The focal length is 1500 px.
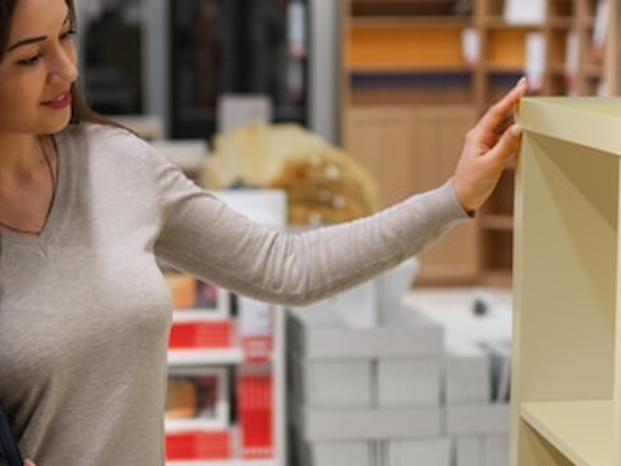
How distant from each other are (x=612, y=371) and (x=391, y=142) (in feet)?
27.5

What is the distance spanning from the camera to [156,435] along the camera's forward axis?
1.97 meters

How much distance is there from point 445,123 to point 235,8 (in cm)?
166

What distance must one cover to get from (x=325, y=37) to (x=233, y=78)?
29.6 inches

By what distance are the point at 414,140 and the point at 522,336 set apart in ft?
27.7

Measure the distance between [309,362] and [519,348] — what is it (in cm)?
238

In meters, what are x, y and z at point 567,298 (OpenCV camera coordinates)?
(0.34, 0.09, 1.99)

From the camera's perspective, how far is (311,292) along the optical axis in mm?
2136

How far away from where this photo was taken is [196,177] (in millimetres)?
6910

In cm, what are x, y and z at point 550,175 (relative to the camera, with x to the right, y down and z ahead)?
(31, -7, 196)

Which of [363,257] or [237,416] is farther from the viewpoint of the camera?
[237,416]

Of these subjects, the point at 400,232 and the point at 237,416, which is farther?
the point at 237,416

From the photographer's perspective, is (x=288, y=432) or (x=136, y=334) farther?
(x=288, y=432)

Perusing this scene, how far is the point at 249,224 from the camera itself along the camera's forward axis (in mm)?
2143

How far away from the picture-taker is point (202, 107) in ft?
33.2

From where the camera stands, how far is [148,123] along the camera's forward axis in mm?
9696

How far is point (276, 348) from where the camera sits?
4.27 m

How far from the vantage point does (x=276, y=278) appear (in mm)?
2122

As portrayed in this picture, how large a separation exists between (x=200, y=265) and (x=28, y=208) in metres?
0.30

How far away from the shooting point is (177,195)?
2.05 meters

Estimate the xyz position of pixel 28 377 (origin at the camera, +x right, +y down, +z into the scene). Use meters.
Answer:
(-0.34, 0.18, 1.83)
